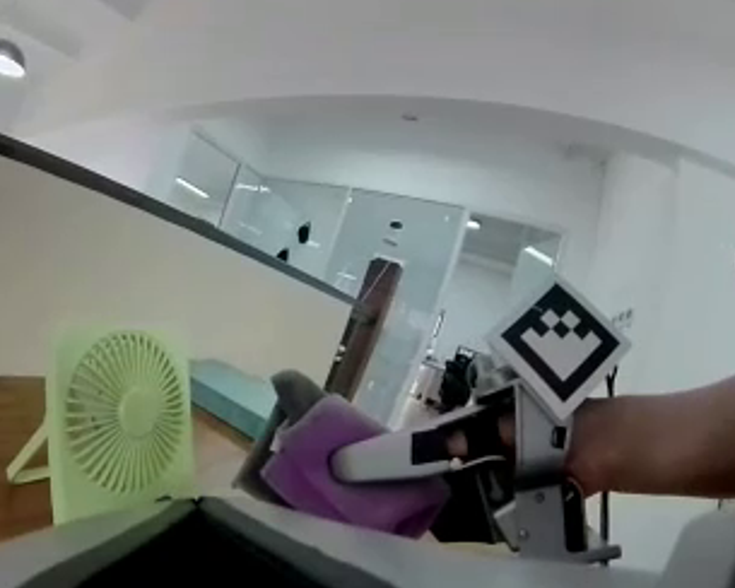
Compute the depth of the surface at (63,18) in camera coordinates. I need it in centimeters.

Its depth is about 256.1 centimeters.

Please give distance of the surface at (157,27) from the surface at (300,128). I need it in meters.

~1.846 meters

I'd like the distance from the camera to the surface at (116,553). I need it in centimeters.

Somewhere near 5.2 centimeters.

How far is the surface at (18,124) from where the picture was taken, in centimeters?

It's about 312.4 centimeters away.

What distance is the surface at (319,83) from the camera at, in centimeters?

Roughly 225.7 centimeters.

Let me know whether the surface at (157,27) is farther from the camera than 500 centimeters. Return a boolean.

false

